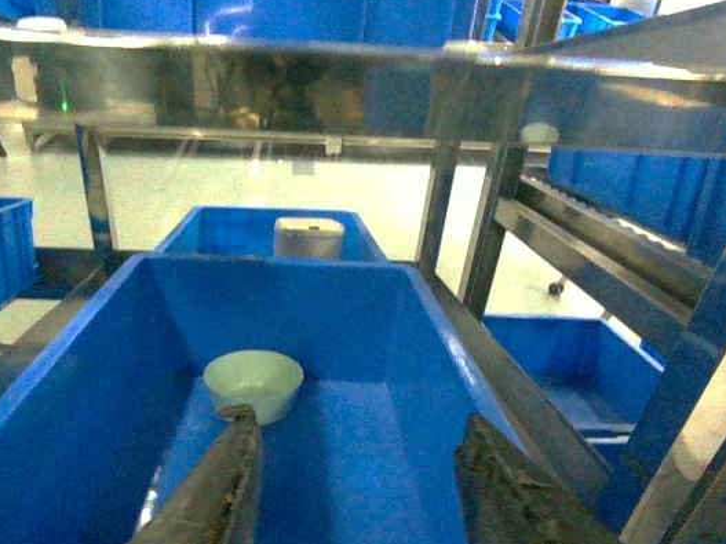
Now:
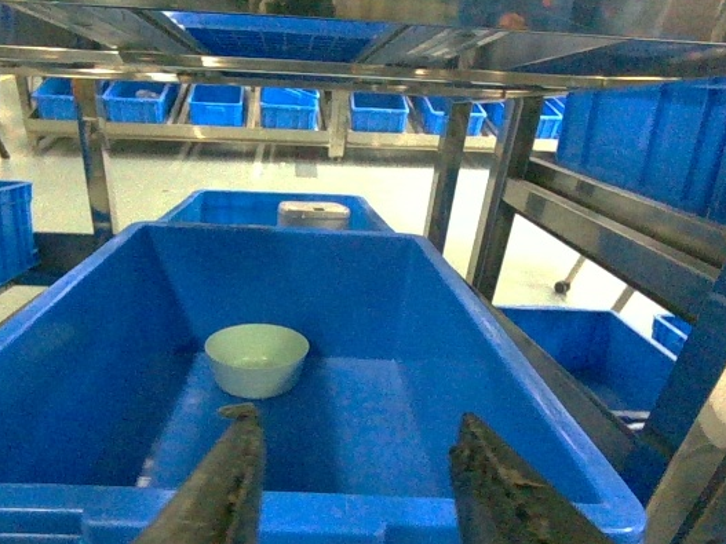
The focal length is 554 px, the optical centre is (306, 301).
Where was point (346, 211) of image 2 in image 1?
[341, 229]
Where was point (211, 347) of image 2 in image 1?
[210, 375]
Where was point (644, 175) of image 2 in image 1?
[630, 196]
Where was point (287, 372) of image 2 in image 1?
[282, 399]
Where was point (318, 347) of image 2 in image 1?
[313, 372]
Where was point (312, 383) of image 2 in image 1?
[306, 409]
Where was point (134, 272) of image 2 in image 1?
[135, 305]
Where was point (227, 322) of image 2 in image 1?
[225, 349]
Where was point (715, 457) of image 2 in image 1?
[682, 491]
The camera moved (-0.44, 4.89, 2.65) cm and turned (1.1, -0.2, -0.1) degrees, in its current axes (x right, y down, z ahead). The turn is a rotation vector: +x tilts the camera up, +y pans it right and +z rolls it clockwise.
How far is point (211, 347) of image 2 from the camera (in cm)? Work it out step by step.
Match in image 1: (210, 375)
Lens distortion: small
Corrected for the turn = (210, 375) rotated by (-1.1, 0.2, 0.1) degrees = (212, 386)
Parallax in y = 386 − 347 = 39 px
Pixels from centre = 386 − 301 = 85 px
Depth = (focal length × move down − pixels from centre × move ahead) / parallax = (554 × 4.89 − 85 × 2.65) / 39 = (2709.06 − 225.25) / 39 = 2483.81 / 39 = 63.7 cm
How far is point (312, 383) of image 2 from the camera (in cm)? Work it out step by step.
Match in image 1: (306, 409)
Lens distortion: small
Corrected for the turn = (306, 409) rotated by (-1.1, 0.2, 0.1) degrees = (308, 420)
Parallax in y = 420 − 383 = 37 px
Pixels from centre = 420 − 301 = 119 px
Depth = (focal length × move down − pixels from centre × move ahead) / parallax = (554 × 4.89 − 119 × 2.65) / 37 = (2709.06 − 315.35) / 37 = 2393.71 / 37 = 64.7 cm
